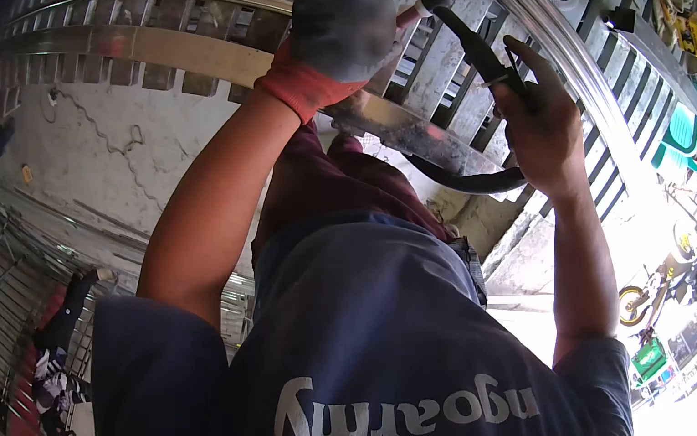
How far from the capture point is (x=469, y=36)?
223 millimetres

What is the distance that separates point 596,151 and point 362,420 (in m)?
0.610

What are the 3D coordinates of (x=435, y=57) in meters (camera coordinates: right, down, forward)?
(0.110, -0.215, 0.315)

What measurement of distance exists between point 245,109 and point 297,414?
0.265m

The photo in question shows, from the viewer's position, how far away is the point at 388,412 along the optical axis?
6.83 inches

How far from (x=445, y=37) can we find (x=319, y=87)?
0.624 feet

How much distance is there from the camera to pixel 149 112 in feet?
3.404

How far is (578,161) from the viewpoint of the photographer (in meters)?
0.191

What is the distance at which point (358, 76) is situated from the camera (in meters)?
0.276

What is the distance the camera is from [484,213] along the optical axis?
4.438 feet

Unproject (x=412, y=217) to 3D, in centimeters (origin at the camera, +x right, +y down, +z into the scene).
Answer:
(12.9, -0.1, 56.2)

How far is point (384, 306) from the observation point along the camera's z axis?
0.854ft

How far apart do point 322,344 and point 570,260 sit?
0.896ft

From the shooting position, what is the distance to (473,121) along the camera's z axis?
14.59 inches

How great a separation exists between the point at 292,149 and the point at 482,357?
768mm

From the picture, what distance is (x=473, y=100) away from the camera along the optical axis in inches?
13.85

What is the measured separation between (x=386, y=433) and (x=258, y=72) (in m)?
0.382

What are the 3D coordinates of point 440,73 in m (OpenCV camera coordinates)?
(0.119, -0.198, 0.330)
